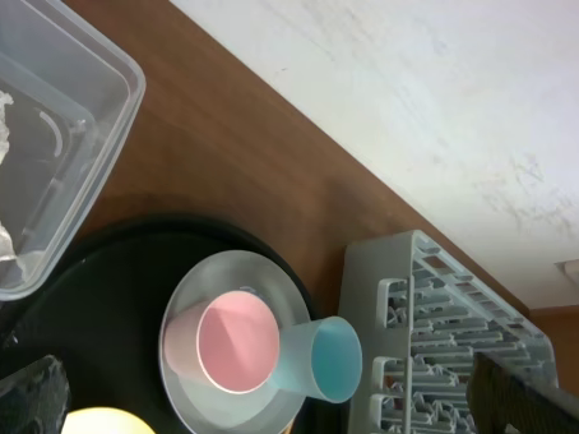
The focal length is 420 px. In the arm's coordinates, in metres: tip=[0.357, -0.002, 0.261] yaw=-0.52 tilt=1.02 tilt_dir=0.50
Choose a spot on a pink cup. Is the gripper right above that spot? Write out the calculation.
Pink cup: pixel (221, 344)
Spot straight below the gripper: (15, 378)
Gap right in the image ~ 0.129 m
Gap up in the image ~ 0.029 m
Image right, in the arm's axes = (cos(yaw), sin(yaw)) = (cos(-0.52), sin(-0.52)) = (0.868, -0.497)
Image up, in the arm's axes = (-sin(yaw), cos(yaw)) = (0.497, 0.868)
Move = gap right * image right + gap up * image up = 0.129 * (0.868, -0.497) + 0.029 * (0.497, 0.868) = (0.126, -0.039) m
New position = tip + move = (0.357, -0.002) + (0.126, -0.039) = (0.483, -0.041) m
Distance to move = sqrt(0.126**2 + (-0.039)**2) = 0.132 m
Lined up (within 0.02 m)? 0.132 >= 0.02, so no
